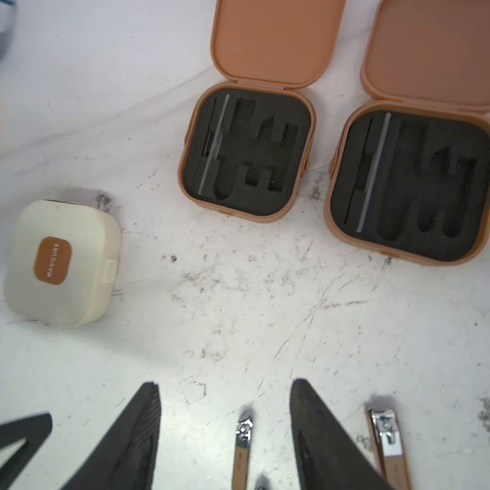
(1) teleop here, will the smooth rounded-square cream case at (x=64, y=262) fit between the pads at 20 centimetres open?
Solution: yes
